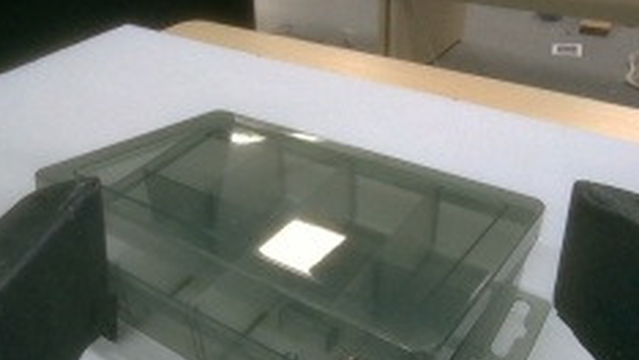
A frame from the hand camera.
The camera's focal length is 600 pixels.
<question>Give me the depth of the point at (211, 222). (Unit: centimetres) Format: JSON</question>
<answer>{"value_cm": 30.3}</answer>
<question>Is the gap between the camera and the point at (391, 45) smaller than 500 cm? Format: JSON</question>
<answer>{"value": true}</answer>
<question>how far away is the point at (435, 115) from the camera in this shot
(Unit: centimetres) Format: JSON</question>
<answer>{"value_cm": 44.8}</answer>
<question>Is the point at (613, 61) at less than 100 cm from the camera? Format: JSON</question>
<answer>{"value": false}</answer>
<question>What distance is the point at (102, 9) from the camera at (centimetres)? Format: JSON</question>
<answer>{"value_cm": 109.4}</answer>
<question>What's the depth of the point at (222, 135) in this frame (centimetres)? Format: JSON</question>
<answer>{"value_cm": 36.3}</answer>
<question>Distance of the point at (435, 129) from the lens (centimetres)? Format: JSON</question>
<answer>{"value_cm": 43.3}</answer>
